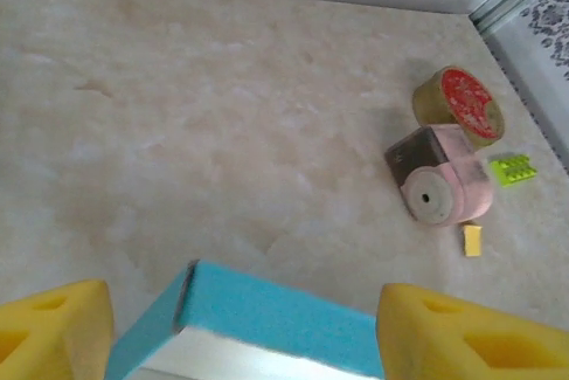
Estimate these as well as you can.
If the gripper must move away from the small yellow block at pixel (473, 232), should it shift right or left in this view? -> left
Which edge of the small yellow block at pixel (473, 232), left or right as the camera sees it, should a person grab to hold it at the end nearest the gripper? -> left
